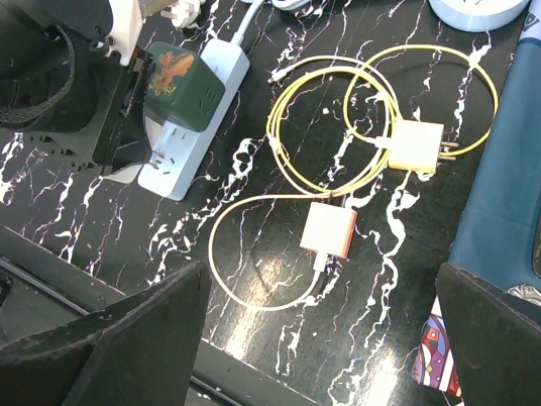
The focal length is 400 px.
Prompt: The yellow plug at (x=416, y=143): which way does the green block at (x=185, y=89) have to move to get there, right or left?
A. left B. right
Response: B

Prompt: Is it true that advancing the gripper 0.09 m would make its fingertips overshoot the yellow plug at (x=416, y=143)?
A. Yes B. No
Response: B

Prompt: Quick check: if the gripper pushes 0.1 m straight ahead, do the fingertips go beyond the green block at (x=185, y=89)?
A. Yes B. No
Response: B

